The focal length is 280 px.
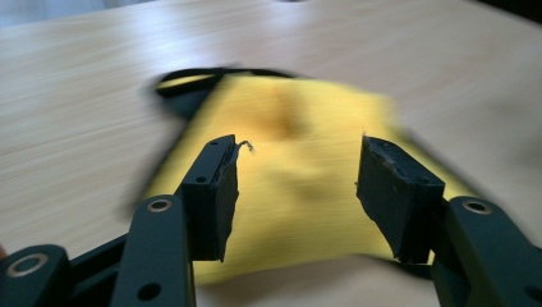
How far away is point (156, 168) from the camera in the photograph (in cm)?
21.4

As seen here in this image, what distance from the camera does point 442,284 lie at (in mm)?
67

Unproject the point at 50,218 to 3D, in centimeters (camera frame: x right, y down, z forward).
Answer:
(-14.8, 4.3, 18.5)

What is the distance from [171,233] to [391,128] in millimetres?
232

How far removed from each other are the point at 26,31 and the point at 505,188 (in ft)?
1.782

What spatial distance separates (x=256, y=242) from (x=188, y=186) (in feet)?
0.320

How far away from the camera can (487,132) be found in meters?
0.252

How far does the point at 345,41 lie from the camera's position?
1.151 ft

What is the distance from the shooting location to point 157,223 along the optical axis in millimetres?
65

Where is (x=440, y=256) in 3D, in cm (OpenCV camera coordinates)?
(4.3, 2.6, 7.1)

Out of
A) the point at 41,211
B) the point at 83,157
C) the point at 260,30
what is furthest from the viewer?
the point at 260,30

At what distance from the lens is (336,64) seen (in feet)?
1.035

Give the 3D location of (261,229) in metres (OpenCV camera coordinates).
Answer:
(-0.006, 0.045, 0.164)

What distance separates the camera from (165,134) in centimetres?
23.8

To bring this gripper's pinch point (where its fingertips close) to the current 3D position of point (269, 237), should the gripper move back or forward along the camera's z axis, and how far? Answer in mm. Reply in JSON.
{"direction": "forward", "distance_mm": 50}

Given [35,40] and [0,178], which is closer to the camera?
[0,178]

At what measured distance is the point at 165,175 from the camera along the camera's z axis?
0.687 ft

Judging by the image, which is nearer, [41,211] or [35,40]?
[41,211]

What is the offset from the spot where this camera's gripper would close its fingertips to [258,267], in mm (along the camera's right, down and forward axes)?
(-17, 60, 51)

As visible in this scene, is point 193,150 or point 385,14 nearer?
point 193,150

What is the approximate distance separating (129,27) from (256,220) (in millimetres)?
335

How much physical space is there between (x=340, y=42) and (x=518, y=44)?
0.236 m

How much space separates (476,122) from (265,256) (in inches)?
9.33

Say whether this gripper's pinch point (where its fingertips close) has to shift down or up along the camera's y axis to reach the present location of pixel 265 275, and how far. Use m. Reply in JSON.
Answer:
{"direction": "down", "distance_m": 0.065}

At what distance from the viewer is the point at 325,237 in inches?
6.75

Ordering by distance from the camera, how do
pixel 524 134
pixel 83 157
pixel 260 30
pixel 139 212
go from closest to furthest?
pixel 139 212 < pixel 83 157 < pixel 524 134 < pixel 260 30

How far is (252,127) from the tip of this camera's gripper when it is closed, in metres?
0.132
